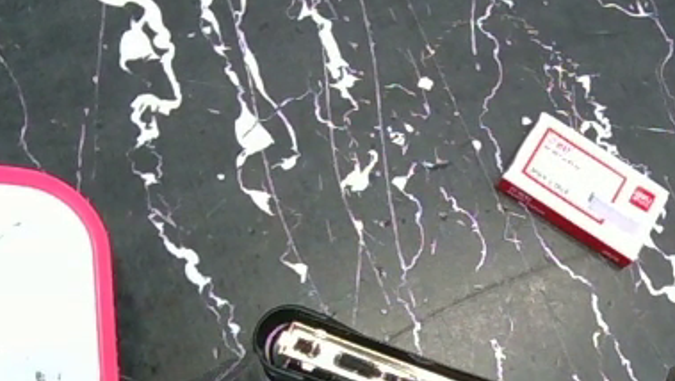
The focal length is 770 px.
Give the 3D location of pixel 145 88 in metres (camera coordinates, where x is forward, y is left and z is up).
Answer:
(0.348, 0.078, 0.042)

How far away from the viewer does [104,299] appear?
265mm

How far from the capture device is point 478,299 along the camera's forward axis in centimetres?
32.1

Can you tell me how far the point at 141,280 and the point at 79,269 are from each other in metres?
0.058

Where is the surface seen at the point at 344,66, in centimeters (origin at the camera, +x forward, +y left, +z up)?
(35.5, -0.5, 5.4)

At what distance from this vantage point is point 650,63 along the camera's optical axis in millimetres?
363

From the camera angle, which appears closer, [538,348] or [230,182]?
[538,348]

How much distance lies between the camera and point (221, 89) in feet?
1.145

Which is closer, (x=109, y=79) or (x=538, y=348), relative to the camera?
(x=538, y=348)

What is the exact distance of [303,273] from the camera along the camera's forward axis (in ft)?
1.060

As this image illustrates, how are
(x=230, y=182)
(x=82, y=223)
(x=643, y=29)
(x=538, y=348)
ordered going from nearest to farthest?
(x=82, y=223) < (x=538, y=348) < (x=230, y=182) < (x=643, y=29)

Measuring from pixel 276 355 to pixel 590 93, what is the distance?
0.189 meters

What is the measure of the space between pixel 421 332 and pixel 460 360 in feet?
0.066

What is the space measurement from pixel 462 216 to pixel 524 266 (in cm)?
3.5

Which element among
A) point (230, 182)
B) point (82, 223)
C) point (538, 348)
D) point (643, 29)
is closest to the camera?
point (82, 223)

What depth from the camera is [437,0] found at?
1.210 ft

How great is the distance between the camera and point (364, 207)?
0.334 metres

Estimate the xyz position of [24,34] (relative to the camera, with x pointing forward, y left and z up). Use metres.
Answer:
(0.354, 0.127, 0.063)

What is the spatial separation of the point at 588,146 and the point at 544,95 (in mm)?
35

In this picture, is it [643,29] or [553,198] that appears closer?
[553,198]

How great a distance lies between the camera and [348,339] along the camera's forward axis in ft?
0.963

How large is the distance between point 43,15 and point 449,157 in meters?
0.181

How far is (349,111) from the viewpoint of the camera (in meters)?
0.348
